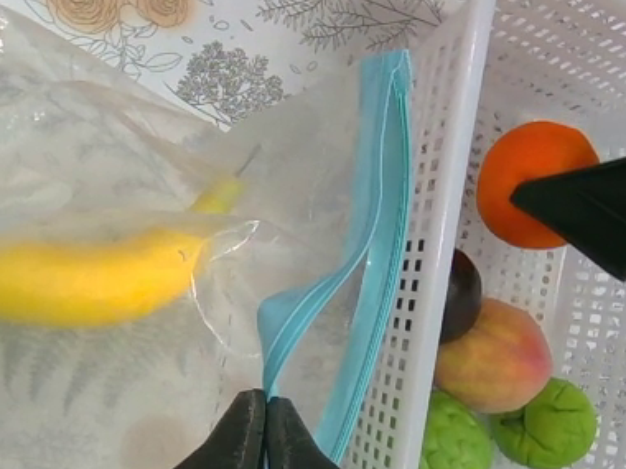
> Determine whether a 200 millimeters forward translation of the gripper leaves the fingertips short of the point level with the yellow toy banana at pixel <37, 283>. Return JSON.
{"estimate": false}
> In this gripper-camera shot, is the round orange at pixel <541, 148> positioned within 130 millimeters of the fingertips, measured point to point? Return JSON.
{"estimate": false}
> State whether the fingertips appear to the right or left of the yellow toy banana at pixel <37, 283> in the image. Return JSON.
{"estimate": "right"}
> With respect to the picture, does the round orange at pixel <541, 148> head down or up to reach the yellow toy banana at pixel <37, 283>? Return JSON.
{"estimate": "down"}
